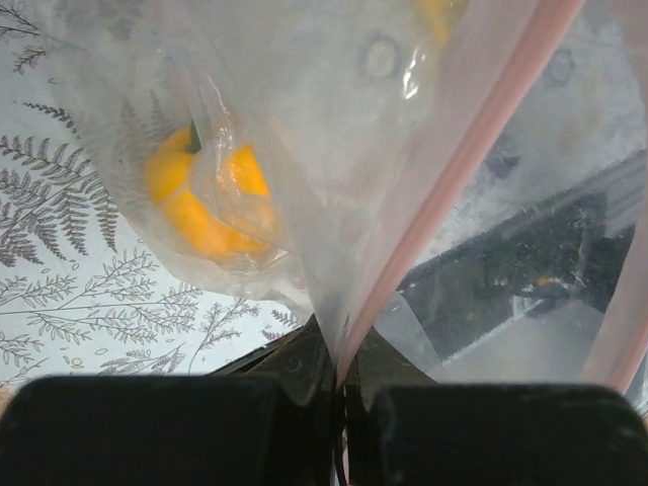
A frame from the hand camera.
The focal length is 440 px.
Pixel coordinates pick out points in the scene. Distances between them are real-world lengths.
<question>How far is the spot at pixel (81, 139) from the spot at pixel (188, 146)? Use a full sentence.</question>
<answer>The Euclidean distance from the spot at pixel (81, 139) to the spot at pixel (188, 146) measures 6.3 cm.</answer>
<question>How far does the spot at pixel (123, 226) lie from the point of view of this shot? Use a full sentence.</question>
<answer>In camera coordinates, the spot at pixel (123, 226) has a depth of 30.2 cm.</answer>
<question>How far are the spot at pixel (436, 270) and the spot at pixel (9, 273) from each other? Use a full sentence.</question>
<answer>distance from the spot at pixel (436, 270) to the spot at pixel (9, 273) is roughly 35.3 cm</answer>
